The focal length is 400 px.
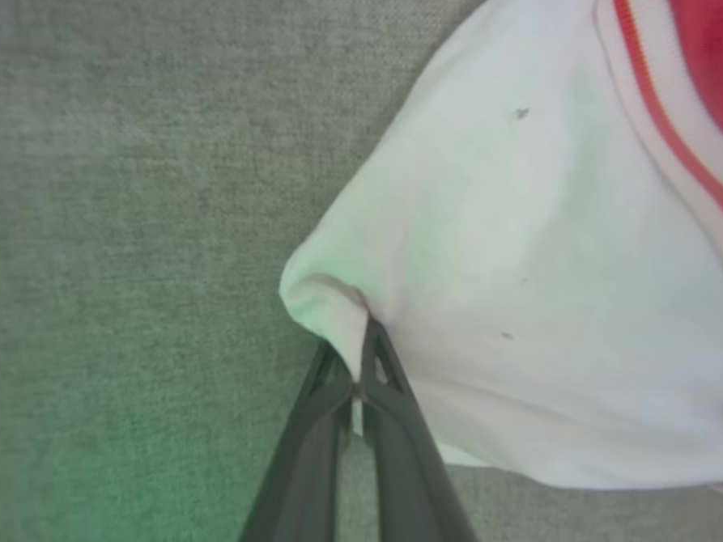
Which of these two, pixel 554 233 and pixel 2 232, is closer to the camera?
pixel 2 232

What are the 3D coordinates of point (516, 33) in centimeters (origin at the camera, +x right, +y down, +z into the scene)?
(3.4, -5.2, 8.9)

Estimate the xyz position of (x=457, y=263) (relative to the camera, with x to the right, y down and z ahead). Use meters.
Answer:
(0.022, -0.002, 0.093)

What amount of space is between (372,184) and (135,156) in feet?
0.155

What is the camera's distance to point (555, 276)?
9.9 centimetres

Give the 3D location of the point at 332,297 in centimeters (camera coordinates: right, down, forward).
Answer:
(-0.6, 0.6, 8.6)

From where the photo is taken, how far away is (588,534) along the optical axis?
0.114 meters

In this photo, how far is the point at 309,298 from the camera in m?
0.085

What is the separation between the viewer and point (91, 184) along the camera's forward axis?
77mm

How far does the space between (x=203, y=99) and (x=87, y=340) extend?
0.054 m

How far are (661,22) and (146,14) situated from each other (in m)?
0.114

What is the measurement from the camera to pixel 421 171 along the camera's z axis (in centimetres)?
8.9

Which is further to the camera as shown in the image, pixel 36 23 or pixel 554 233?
pixel 554 233

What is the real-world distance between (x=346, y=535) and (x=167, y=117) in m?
0.104

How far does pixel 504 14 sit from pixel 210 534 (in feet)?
0.443

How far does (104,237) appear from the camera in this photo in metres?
0.078

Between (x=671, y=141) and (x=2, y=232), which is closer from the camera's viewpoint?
(x=2, y=232)

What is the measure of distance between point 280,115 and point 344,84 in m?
0.015

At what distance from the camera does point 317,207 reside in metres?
0.086

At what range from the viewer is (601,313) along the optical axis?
0.334 feet

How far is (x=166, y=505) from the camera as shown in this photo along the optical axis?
0.085 m
